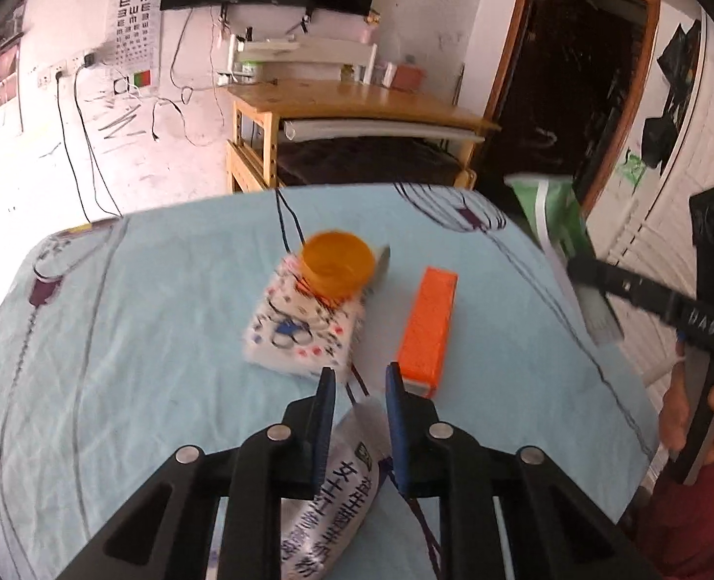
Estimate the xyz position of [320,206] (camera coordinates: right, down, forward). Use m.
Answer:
(-0.035, -0.081, 0.281)

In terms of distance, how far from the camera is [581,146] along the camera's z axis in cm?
163.0

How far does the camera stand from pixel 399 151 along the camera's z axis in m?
1.25

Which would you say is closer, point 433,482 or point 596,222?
point 433,482

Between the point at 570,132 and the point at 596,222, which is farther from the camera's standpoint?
the point at 570,132

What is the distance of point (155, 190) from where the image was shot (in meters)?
1.15

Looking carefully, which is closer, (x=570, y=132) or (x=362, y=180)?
(x=362, y=180)

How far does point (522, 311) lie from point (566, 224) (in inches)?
4.26

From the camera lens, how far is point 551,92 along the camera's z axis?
1395mm

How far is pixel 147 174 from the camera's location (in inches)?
42.39

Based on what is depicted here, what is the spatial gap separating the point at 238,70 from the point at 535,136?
187.9 centimetres

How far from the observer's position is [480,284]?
241 millimetres

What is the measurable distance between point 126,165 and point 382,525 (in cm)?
152.8

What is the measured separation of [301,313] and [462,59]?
2.24m

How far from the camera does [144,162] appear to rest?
1.03m

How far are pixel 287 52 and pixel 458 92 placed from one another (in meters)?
1.28

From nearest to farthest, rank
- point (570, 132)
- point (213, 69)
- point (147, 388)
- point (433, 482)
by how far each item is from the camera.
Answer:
point (433, 482)
point (147, 388)
point (213, 69)
point (570, 132)

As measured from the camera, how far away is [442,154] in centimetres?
139.9

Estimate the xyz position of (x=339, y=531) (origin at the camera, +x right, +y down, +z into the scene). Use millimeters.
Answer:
(-7, 96, 91)

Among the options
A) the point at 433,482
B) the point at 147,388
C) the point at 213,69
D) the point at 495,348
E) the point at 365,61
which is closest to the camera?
the point at 433,482

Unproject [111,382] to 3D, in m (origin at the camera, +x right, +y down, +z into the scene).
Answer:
(-0.143, 0.052, 0.125)

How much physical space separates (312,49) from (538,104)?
1488 millimetres

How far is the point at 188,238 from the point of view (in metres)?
0.22
